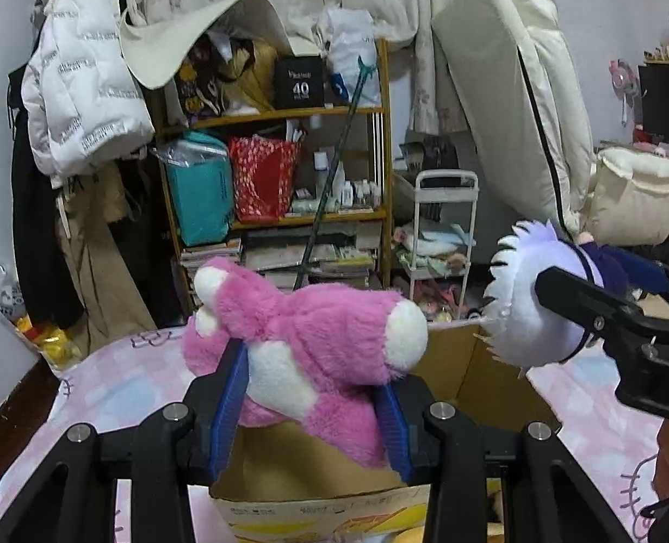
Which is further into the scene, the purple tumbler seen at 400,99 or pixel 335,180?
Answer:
I can't tell, because I don't see any purple tumbler.
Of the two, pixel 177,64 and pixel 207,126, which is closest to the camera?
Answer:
pixel 177,64
